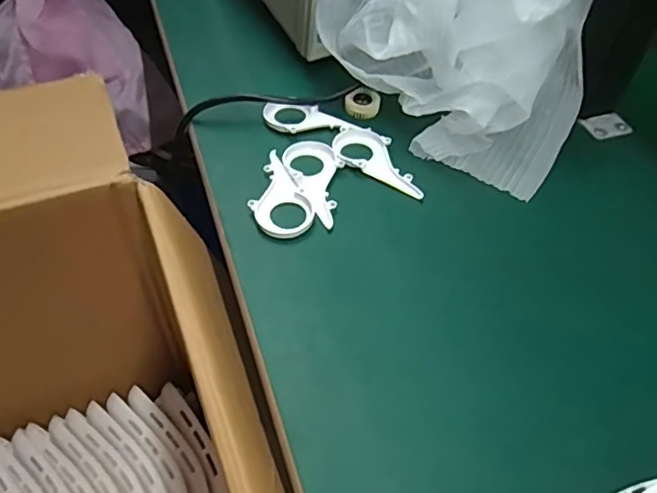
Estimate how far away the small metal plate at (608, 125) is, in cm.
53.6
